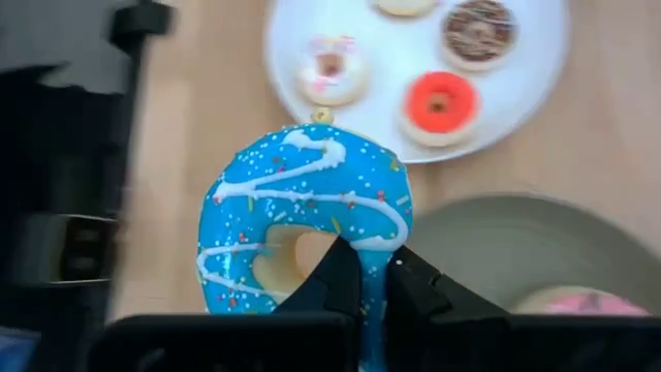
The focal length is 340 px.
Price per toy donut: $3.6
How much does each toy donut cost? $3.6.
If you measured straight from the grey plate located at (496, 238) to the bright blue donut located at (305, 219) with a ruler, what would you get in m? A rough figure will do. Leave out the unit. 0.15
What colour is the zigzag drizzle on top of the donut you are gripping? White.
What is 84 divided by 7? 84 divided by 7 is 12.
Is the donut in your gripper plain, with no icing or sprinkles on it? No, it's decorated.
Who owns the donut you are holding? I can't tell from the photo.
